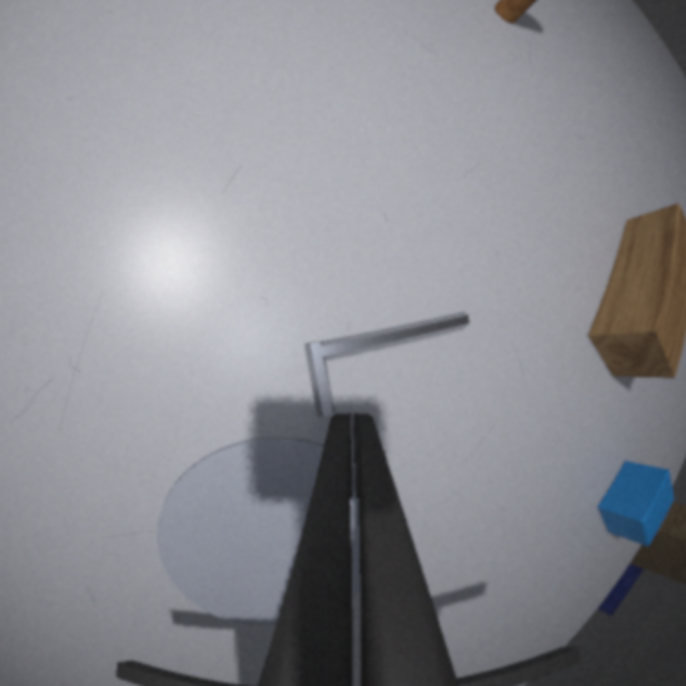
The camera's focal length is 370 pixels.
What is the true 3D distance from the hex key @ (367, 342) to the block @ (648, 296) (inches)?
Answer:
Around 6.3 in
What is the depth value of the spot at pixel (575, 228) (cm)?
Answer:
Around 17.9 cm
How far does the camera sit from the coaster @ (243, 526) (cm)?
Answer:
Around 12.2 cm
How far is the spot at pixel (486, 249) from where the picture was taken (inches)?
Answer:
Around 6.1 in
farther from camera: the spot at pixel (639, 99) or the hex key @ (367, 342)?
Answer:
The spot at pixel (639, 99)
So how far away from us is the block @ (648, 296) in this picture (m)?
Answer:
Around 0.151 m
